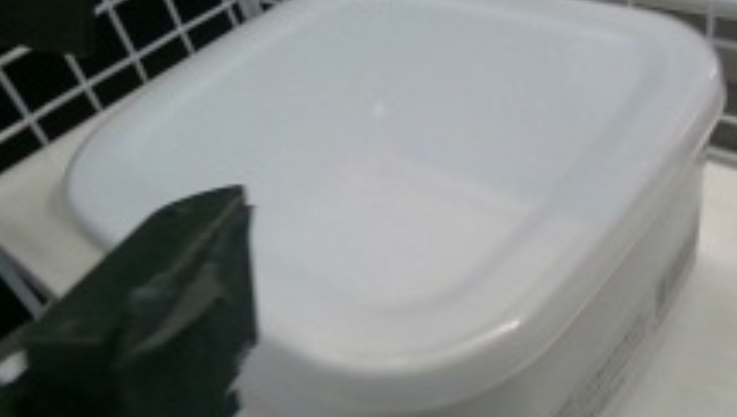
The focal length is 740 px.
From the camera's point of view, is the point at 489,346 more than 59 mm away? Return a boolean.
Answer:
True
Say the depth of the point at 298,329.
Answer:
120 mm
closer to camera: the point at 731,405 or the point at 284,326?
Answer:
The point at 284,326
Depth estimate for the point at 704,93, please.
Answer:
139 mm
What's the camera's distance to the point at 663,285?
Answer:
157 mm
